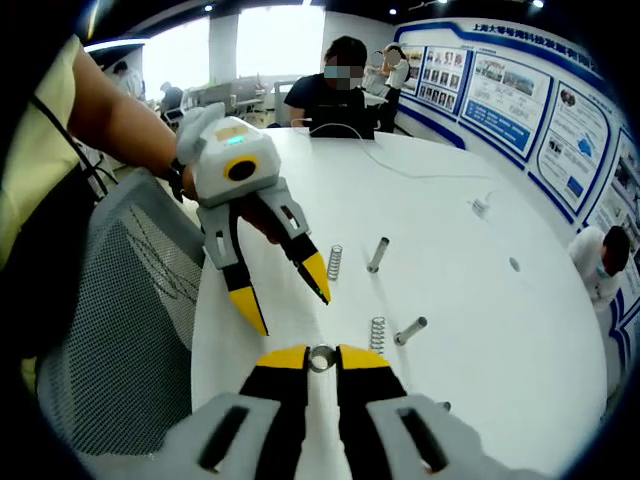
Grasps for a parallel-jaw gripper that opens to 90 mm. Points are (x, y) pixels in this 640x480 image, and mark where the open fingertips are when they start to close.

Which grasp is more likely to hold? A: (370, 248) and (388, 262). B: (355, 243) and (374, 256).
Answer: A

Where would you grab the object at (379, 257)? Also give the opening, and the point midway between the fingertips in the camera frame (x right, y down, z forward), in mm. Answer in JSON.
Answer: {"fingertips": [[374, 247], [384, 265]], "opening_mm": 31, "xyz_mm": [74, 12, 271]}

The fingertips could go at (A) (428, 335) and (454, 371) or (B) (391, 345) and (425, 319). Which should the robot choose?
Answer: B

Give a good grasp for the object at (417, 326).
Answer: [[391, 315], [427, 348]]

